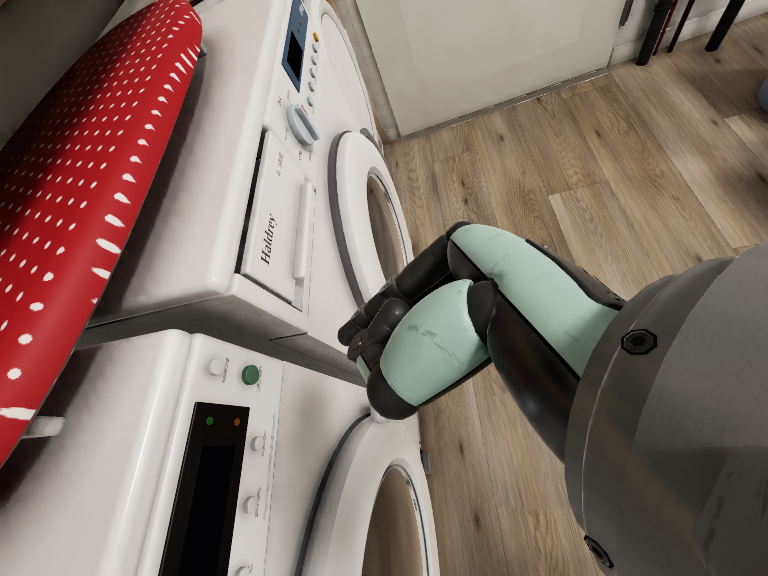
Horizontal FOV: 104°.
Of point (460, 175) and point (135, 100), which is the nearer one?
point (135, 100)

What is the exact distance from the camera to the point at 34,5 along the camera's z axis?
2.185 ft

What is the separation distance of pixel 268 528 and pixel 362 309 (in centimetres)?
26.2

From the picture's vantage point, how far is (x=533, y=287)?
68 millimetres

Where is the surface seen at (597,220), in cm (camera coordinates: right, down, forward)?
(71.5, -22.6, 101.1)

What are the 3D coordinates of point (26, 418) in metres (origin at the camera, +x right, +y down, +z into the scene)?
(-0.221, 0.081, 0.187)

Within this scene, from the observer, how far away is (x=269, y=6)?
0.440 meters

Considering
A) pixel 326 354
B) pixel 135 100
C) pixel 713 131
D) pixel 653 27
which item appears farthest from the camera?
pixel 653 27

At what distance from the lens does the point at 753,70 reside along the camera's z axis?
1047 mm

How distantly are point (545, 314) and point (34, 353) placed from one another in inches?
11.15

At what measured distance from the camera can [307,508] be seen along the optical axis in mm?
328

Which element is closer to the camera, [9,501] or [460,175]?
[9,501]

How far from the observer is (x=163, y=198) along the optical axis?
309mm

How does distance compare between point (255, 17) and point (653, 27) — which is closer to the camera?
point (255, 17)

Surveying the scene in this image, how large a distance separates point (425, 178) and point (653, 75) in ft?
3.088

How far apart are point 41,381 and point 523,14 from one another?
1539mm

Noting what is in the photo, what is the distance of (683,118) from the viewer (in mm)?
1059

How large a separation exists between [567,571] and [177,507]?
909mm

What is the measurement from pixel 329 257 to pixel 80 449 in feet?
1.018

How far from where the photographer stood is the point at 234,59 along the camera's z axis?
1.313ft

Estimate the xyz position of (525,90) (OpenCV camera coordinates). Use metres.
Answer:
(0.618, -0.862, 1.318)

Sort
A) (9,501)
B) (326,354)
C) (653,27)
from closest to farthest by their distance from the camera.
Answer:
(9,501)
(326,354)
(653,27)

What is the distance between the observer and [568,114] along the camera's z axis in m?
1.228
